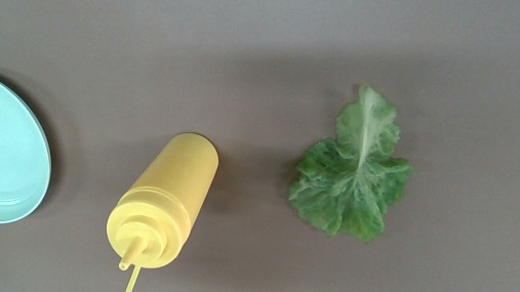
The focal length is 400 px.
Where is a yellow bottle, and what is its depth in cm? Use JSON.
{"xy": [151, 219], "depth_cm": 30.1}
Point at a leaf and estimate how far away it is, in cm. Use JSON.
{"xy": [350, 180], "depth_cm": 41.5}
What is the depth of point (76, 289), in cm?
56.7
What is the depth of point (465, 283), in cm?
45.9
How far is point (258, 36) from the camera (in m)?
0.39
